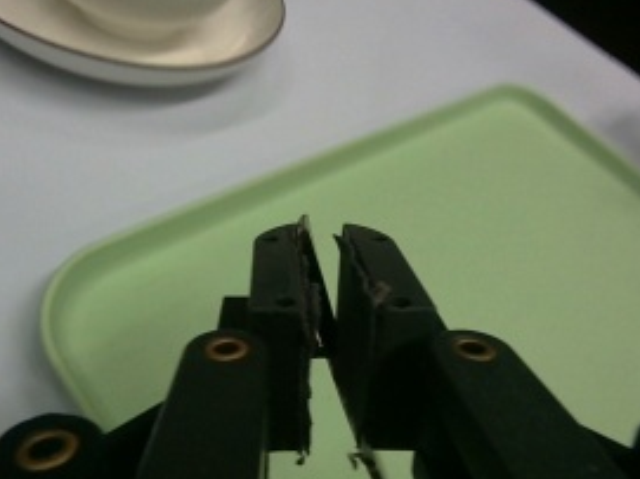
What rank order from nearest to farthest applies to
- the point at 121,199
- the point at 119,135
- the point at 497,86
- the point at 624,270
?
the point at 121,199 < the point at 119,135 < the point at 624,270 < the point at 497,86

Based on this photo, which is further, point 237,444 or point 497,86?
point 497,86

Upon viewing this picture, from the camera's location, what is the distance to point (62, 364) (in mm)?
151

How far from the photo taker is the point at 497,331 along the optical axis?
24.6 centimetres

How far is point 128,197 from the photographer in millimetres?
216

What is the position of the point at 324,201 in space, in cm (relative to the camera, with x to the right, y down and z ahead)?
(0.2, -1.8, 25.5)

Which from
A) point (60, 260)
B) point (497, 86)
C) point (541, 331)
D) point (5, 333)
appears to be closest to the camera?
point (5, 333)

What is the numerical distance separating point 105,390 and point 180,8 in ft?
0.583

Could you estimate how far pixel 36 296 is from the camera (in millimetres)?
174

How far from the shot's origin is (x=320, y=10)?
0.388 metres

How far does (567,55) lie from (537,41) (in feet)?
0.110

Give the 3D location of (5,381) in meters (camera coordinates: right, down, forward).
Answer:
(-0.100, 0.045, 0.153)

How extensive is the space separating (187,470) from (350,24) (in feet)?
1.277

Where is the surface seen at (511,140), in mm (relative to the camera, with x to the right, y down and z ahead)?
(129, -67, 364)

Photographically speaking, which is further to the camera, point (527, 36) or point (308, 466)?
point (527, 36)

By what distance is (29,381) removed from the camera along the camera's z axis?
15.6cm

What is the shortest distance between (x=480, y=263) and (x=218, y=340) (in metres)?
0.221

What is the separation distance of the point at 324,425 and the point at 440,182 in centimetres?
17.0

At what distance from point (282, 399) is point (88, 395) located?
0.102 m

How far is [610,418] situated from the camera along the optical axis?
23.9 cm

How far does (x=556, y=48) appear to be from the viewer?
516 mm

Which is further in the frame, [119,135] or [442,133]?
[442,133]

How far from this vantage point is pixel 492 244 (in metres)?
0.285
